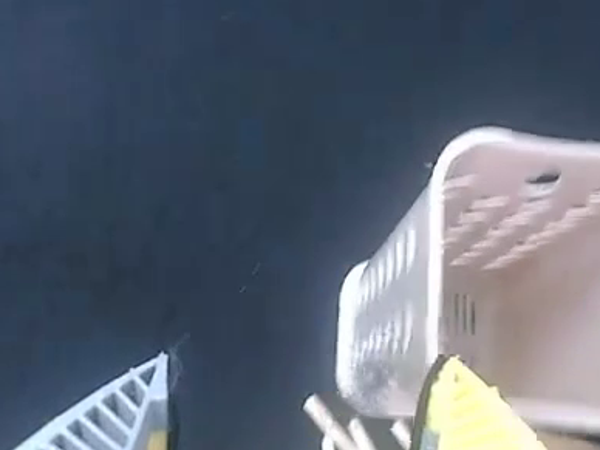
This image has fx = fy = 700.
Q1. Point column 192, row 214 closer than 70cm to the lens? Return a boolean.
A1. True

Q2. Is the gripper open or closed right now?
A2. Open

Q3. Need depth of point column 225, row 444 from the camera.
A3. It's 31.3cm away.

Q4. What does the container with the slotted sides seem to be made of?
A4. Pale, molded plastic

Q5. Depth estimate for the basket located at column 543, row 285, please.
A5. It's 29.9cm away.

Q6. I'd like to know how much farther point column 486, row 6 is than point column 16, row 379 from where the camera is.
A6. Roughly 7.0cm farther from the camera.

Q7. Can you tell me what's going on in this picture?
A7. Two ribbed gripper fingers, one pale blue-grey and one yellow, reach in over a dark surface, with a whitish slotted basket on the right and some pale stick-like pieces near the bottom.

